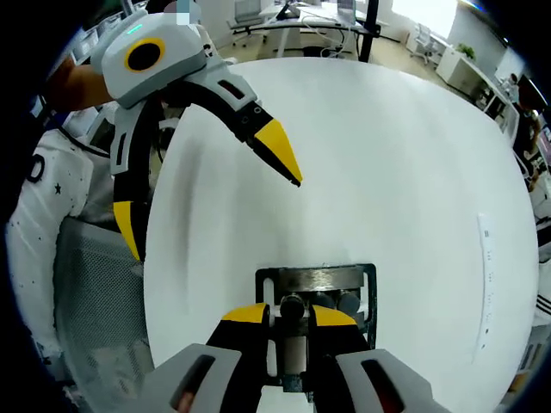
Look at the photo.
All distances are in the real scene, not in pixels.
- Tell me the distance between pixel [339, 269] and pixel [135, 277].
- Approximately 0.302 metres
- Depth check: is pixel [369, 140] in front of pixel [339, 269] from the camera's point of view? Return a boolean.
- False
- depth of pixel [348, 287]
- Approximately 0.150 metres
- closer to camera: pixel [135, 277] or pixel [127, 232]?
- Pixel [127, 232]
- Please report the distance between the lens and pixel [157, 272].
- Approximately 0.212 metres
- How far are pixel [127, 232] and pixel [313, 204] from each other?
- Approximately 0.200 metres
